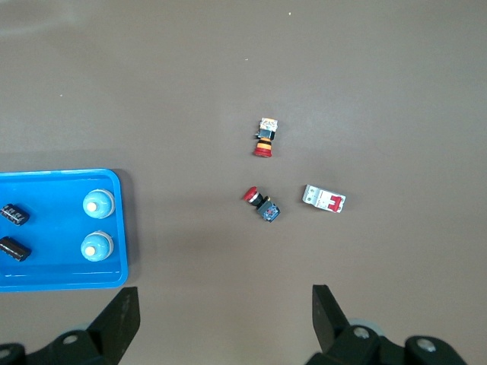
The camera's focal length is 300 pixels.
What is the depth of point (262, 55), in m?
0.614
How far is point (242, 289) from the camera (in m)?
0.670
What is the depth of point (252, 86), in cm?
62.1
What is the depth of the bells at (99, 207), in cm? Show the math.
Real span ≈ 6.3 cm
Endpoints: (99, 189), (99, 218)
Apparent span = 218 - 189 = 29 px
Distance from the camera = focal length · real span / apparent span = 300 · 6.3 / 29 = 65.2 cm
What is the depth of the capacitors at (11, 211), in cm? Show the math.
Real span ≈ 5.5 cm
Endpoints: (4, 206), (25, 222)
Apparent span = √((25 - 4)² + (222 - 206)²) = 26 px
Distance from the camera = focal length · real span / apparent span = 300 · 5.5 / 26 = 63.5 cm
